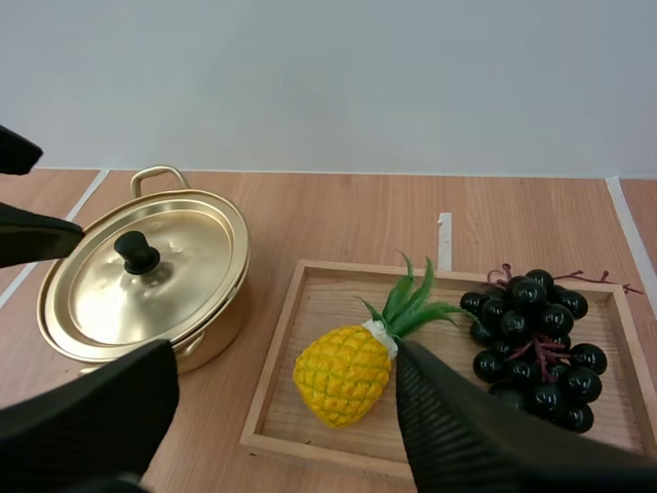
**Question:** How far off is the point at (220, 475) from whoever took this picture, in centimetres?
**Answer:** Approx. 28 centimetres.

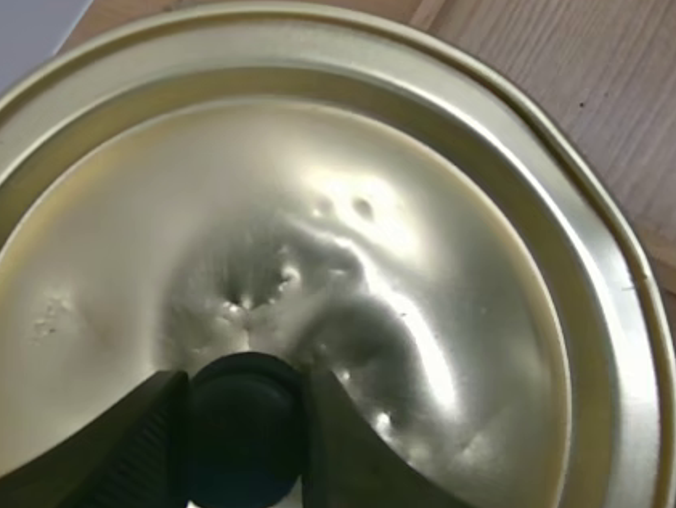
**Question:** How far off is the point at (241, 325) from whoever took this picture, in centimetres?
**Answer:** Approx. 14 centimetres.

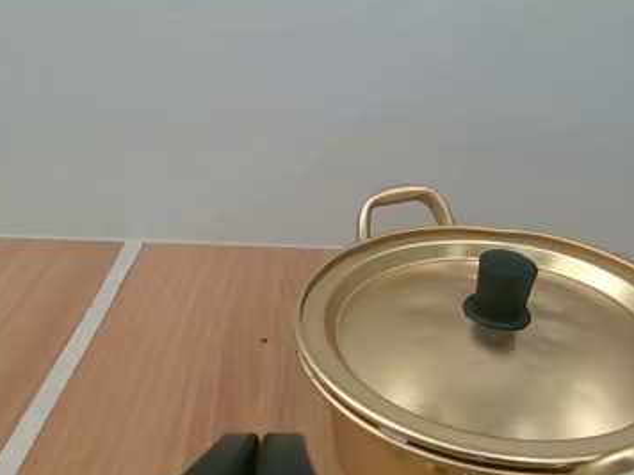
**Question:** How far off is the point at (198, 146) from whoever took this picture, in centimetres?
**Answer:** Approx. 47 centimetres.

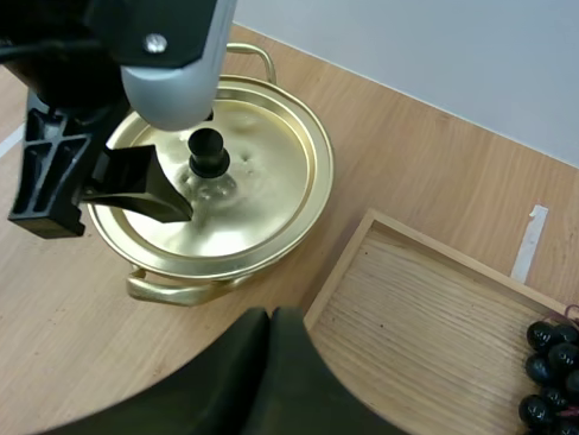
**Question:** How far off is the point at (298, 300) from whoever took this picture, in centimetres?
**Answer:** Approx. 36 centimetres.

